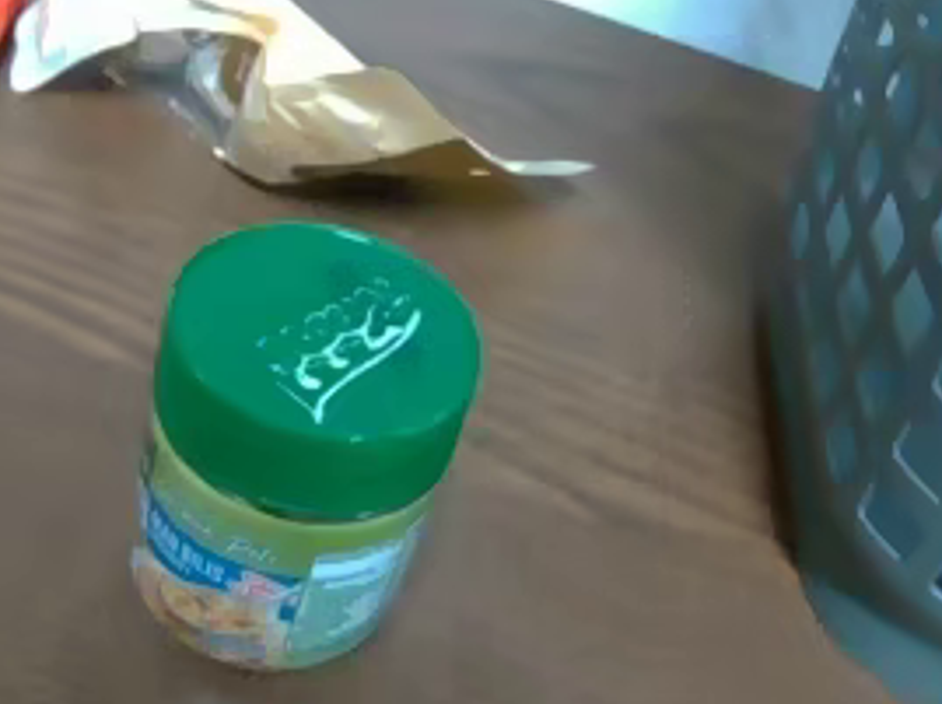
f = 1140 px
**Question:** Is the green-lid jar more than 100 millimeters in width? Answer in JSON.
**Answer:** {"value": false}

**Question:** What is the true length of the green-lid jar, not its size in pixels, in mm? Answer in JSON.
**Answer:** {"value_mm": 101}

